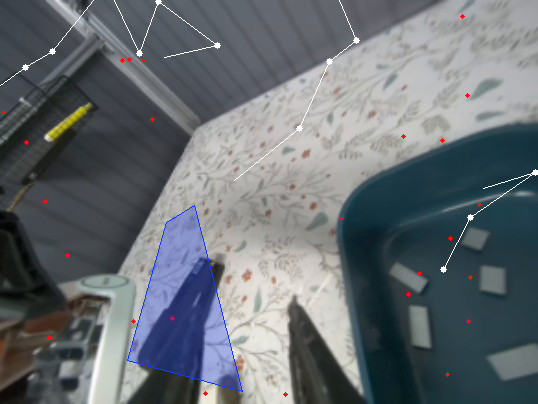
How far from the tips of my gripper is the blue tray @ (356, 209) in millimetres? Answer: Around 168 mm.
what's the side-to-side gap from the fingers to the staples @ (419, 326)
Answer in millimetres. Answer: 137 mm right.
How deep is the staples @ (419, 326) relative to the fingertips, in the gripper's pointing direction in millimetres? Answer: Around 59 mm.
